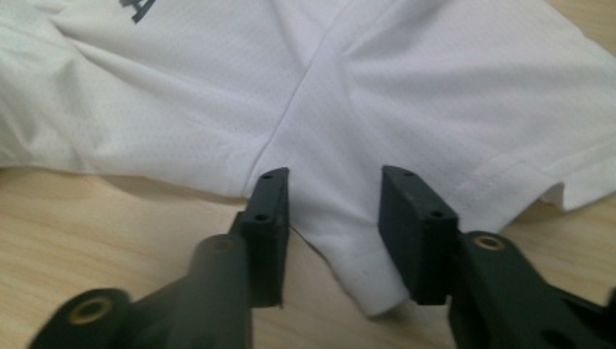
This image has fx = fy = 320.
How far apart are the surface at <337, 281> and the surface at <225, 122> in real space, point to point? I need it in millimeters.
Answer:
Roughly 68 mm.
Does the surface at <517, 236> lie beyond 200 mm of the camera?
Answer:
No.
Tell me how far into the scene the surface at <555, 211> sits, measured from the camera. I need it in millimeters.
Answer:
Roughly 97 mm.
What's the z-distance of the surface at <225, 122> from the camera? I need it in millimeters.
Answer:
Roughly 117 mm.
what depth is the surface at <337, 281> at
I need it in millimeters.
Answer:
Roughly 92 mm.
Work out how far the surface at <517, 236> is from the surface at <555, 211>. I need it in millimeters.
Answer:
Roughly 14 mm.
